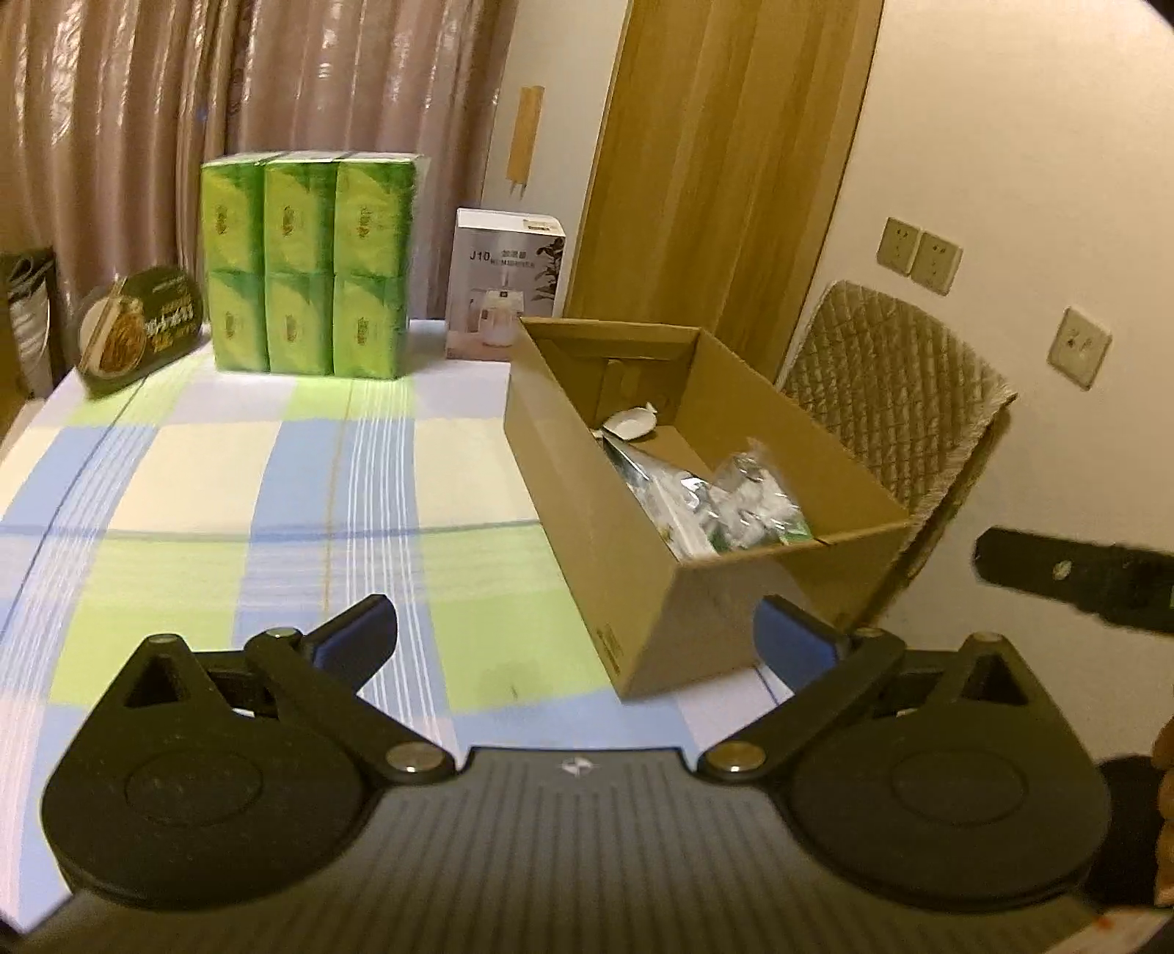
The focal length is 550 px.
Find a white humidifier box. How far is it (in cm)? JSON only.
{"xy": [507, 283], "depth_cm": 64.8}
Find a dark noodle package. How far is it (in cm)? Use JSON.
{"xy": [140, 323], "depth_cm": 49.4}
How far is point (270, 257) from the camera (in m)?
0.502
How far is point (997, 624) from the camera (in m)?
0.642
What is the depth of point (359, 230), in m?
0.509
